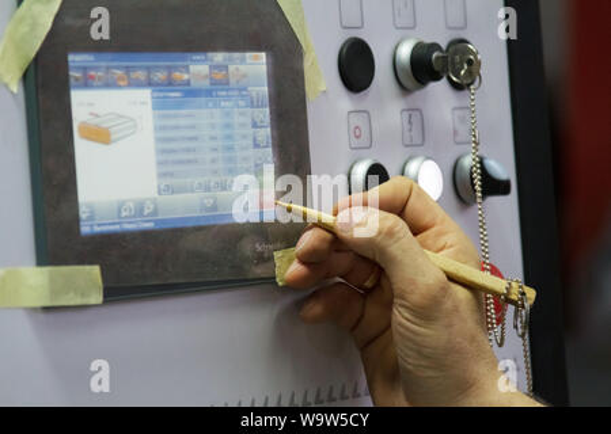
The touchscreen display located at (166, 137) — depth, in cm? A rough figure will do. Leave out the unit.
63
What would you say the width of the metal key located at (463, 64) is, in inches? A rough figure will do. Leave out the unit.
1
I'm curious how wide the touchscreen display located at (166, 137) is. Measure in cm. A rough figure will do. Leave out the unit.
11
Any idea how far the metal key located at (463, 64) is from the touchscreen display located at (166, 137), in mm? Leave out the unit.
183
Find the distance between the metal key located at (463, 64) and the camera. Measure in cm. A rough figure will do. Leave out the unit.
71
